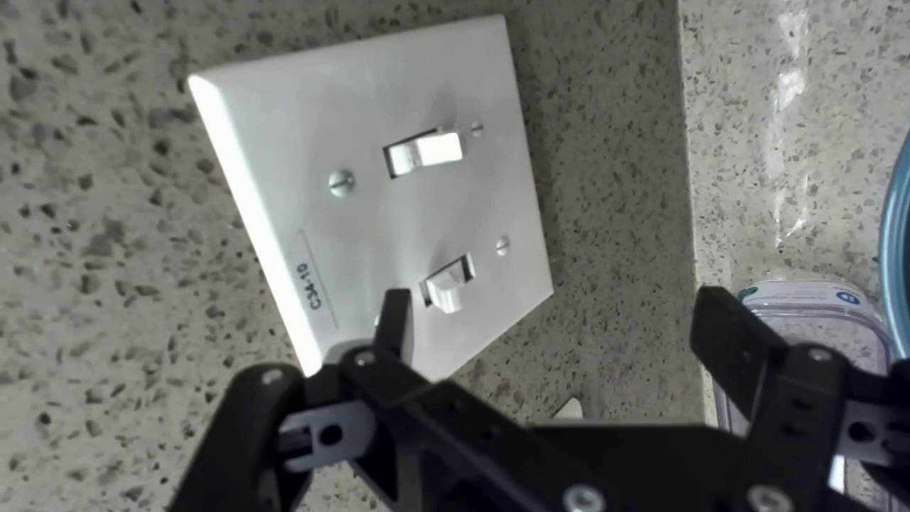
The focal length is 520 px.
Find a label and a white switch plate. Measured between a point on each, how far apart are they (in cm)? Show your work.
Label: at (311, 290), depth ~ 14.4 cm
White switch plate: at (304, 111), depth ~ 13.8 cm
Offset across the image ~ 4.8 cm
Depth offset = 14.4 - 13.8 = 0.6 cm
Total distance = sqrt(offset across the image**2 + depth offset**2) = sqrt(4.8**2 + 0.6**2) = 4.8 cm
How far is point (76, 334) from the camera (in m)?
0.11
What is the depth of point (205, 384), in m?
0.13
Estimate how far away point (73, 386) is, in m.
0.11
